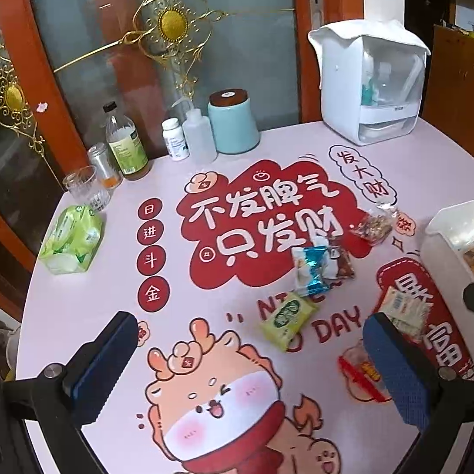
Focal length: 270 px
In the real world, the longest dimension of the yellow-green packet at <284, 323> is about 6.9 centimetres.
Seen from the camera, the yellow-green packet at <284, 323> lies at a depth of 32.5 centimetres.
